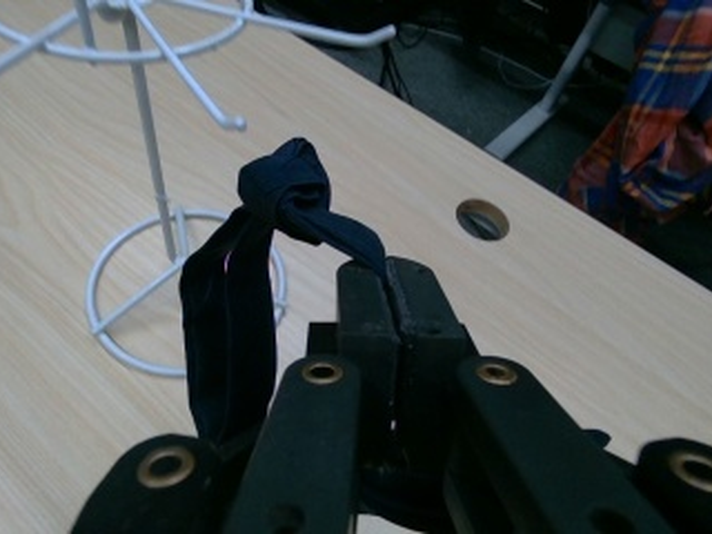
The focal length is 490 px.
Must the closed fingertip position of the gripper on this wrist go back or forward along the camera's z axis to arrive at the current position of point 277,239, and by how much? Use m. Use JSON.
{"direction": "forward", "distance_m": 0.265}

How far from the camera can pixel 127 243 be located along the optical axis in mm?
350

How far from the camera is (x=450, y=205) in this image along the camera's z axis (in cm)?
43.4

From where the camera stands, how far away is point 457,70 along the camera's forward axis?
5.696 ft

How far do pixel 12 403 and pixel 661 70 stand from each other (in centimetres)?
92.7

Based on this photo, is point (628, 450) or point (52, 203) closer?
point (628, 450)

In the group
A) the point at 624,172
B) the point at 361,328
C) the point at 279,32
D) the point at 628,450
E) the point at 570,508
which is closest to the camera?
the point at 570,508

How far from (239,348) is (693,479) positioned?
9.9cm

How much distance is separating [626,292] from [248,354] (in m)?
0.384

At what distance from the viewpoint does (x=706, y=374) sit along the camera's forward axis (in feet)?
1.254

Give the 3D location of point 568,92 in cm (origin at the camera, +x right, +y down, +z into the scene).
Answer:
(75.8, -62.6, 175.2)

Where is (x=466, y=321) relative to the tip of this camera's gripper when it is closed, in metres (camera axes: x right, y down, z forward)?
(0.078, 0.034, 0.254)

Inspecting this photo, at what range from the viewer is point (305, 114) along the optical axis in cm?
47.1

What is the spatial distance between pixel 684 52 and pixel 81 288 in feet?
2.855

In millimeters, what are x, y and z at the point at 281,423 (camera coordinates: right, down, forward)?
(-9, 20, 61)

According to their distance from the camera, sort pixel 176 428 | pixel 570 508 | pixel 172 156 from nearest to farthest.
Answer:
pixel 570 508 → pixel 176 428 → pixel 172 156

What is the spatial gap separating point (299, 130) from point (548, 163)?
125.3cm

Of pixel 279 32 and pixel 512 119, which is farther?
pixel 512 119

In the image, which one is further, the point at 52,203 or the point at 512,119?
the point at 512,119

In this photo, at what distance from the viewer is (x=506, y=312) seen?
379 millimetres

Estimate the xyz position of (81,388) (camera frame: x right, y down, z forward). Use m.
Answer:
(-0.167, 0.074, 0.286)

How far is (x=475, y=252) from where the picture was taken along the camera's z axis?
409 millimetres

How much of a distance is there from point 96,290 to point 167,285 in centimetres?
4.7

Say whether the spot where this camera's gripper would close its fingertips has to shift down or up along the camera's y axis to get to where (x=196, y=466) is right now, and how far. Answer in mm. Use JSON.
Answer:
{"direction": "down", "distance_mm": 18}

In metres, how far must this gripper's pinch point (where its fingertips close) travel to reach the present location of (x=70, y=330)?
0.272

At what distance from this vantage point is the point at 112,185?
1.240 ft

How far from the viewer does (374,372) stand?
80 millimetres
